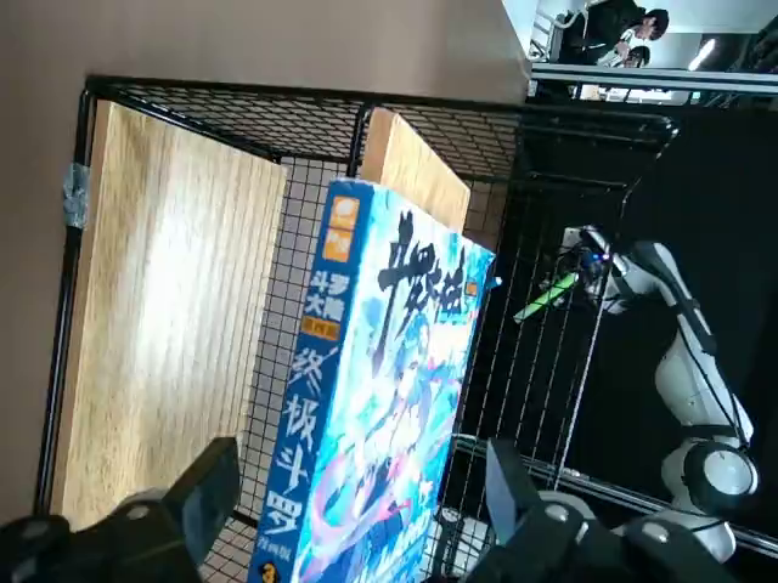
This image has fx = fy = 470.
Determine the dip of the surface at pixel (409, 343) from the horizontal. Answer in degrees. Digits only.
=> 2
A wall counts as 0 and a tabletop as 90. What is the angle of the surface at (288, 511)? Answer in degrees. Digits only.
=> 4
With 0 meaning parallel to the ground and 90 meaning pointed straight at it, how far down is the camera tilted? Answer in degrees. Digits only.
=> 20
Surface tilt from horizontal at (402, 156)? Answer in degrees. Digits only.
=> 2
